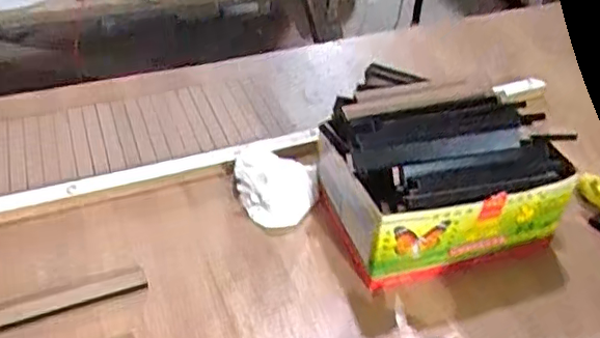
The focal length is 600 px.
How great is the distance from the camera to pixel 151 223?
2.400ft

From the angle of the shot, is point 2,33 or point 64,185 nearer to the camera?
point 64,185

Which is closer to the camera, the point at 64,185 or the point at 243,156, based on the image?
the point at 64,185

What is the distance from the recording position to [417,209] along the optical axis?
2.001ft

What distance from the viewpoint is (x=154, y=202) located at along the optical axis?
2.480 feet

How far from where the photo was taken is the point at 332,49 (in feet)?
3.554

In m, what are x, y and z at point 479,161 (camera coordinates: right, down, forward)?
(0.194, -0.008, 0.647)

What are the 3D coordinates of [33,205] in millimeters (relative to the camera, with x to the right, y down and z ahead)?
(-320, 44, 717)

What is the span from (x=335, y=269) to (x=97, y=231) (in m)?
0.290

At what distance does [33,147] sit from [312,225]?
0.448m

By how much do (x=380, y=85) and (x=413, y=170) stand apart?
0.148m

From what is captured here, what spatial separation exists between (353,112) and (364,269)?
0.581ft

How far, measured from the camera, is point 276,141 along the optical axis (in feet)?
2.711

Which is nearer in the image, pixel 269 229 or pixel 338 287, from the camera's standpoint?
pixel 338 287

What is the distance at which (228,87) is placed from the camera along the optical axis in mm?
965

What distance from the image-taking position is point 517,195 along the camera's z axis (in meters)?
0.630

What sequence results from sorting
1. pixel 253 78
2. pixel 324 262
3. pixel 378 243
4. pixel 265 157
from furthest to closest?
pixel 253 78 → pixel 265 157 → pixel 324 262 → pixel 378 243

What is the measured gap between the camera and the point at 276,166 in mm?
797

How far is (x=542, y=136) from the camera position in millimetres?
688

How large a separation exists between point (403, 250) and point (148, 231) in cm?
30.4

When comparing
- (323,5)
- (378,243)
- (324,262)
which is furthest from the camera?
(323,5)

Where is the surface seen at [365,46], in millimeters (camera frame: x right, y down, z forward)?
(122, -228, 1107)

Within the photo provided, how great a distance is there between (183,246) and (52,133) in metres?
0.324
